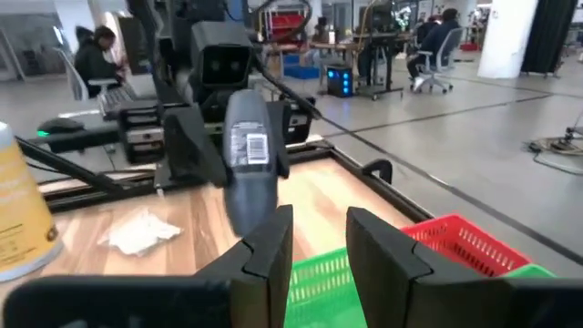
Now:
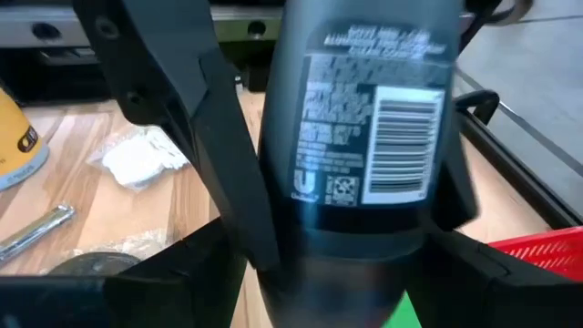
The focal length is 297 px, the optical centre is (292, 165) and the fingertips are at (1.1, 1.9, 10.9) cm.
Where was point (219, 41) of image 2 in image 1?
[208, 134]
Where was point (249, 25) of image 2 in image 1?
[216, 128]
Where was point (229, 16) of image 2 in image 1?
[209, 126]
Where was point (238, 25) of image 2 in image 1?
[212, 128]
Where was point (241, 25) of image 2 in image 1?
[213, 128]
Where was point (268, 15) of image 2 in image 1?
[220, 124]
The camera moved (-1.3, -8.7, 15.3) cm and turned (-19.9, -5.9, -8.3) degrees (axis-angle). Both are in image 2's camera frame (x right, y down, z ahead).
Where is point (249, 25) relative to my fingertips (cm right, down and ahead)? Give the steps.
In image 1: (216, 128)
Lens distortion: small, but there's too little parallax to triangulate reliably
Depth ≈ 9.9 cm
Right of the camera = (x - centre x) · depth / focal length = (249 - 292) · 9.9 / 297 = -1.4 cm
Down from the camera = (y - centre y) · depth / focal length = (25 - 165) · 9.9 / 297 = -4.7 cm
Offset = (right, down, depth) - fingertips = (-1.4, -4.7, 9.9) - (1.1, 1.9, 10.9) = (-2.5, -6.6, -1.0) cm
Between the fingers? no
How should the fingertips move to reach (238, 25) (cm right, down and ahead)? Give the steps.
In image 1: (212, 128)
Lens distortion: small, but there's too little parallax to triangulate reliably
Depth ≈ 9.8 cm
Right of the camera = (x - centre x) · depth / focal length = (238 - 292) · 9.8 / 297 = -1.8 cm
Down from the camera = (y - centre y) · depth / focal length = (25 - 165) · 9.8 / 297 = -4.6 cm
Offset = (right, down, depth) - fingertips = (-1.8, -4.6, 9.8) - (1.1, 1.9, 10.9) = (-2.9, -6.5, -1.1) cm
Between the fingers? no
